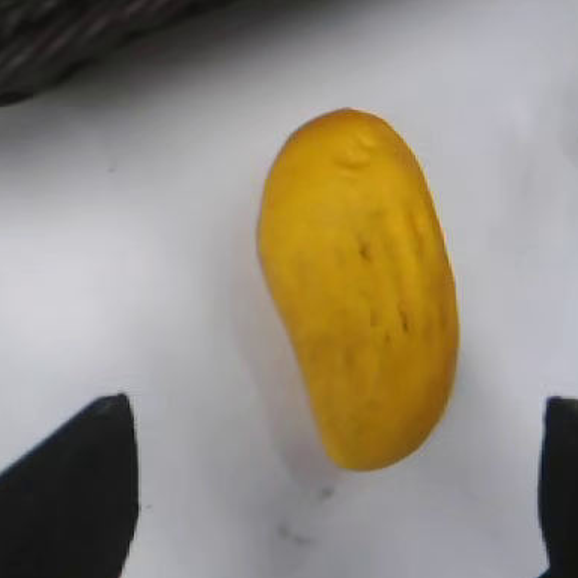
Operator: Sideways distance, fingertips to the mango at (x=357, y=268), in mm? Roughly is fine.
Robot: That's 7 mm to the right.
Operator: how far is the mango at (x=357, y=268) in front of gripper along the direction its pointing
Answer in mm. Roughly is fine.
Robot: Approximately 112 mm.
